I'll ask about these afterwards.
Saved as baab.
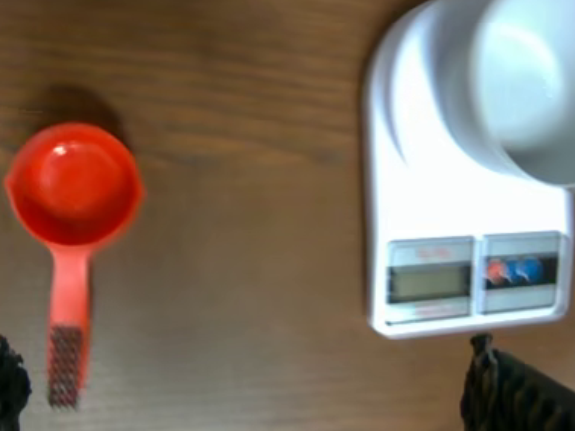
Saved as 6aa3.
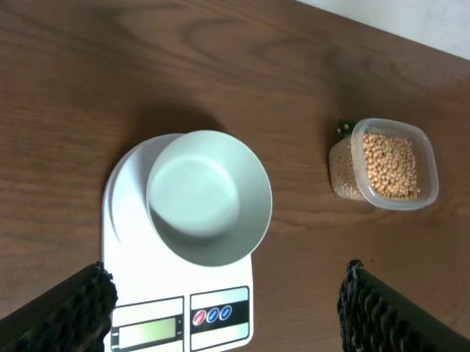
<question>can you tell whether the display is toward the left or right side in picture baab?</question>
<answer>right</answer>
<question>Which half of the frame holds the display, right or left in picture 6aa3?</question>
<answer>left</answer>
